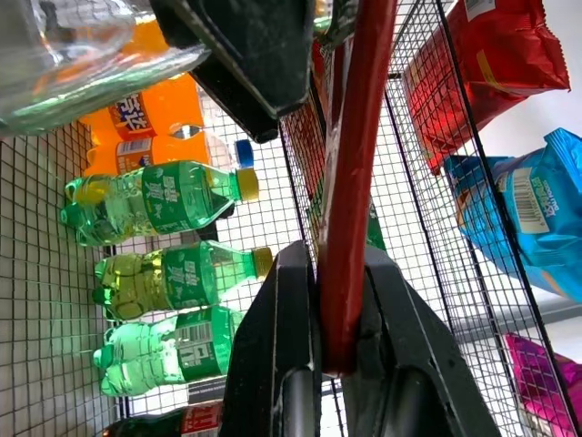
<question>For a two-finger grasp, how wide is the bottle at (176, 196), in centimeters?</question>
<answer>5.7</answer>
